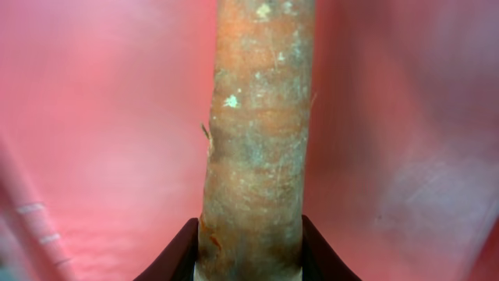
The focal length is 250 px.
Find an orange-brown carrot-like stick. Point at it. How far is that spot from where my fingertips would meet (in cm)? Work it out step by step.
Where the fingertips would meet: pixel (247, 231), depth: about 9.5 cm
Orange-brown carrot-like stick: pixel (250, 219), depth: about 7.2 cm
Ahead = object depth - fingertip depth = 7.2 - 9.5 = -2.3 cm
Right of the fingertips: about 0.1 cm
Down from the fingertips: about -1.2 cm
Distance = sqrt(ahead^2 + right^2 + down^2) = sqrt((-2.3)^2 + 0.1^2 + (-1.2)^2) = 2.6 cm
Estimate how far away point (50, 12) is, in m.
0.10
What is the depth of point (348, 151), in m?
0.11
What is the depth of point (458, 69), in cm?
9.3
